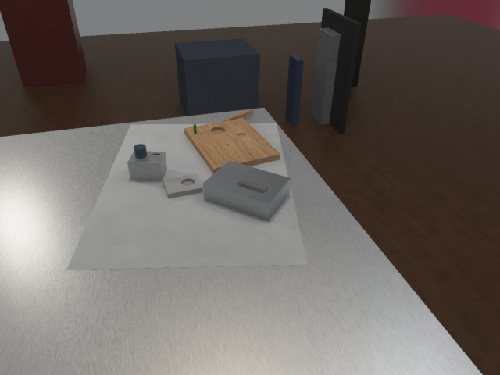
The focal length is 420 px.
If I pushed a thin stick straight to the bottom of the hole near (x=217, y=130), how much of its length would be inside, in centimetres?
0.9

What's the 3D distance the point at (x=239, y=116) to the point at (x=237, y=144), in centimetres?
16.8

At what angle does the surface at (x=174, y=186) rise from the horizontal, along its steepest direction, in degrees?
0

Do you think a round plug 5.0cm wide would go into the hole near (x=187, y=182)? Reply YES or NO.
NO

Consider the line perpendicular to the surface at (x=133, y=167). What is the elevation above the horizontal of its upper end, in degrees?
0

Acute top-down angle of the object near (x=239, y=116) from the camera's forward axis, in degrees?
46

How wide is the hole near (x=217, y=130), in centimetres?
3.6

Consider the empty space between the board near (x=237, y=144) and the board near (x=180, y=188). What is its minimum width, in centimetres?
3.8

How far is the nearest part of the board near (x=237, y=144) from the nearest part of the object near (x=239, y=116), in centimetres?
0.7

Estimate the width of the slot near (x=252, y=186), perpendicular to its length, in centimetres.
2.2

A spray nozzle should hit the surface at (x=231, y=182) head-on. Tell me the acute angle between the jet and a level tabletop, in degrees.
90

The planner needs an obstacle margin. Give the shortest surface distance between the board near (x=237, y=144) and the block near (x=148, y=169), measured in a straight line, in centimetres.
8.4

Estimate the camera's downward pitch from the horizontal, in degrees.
34

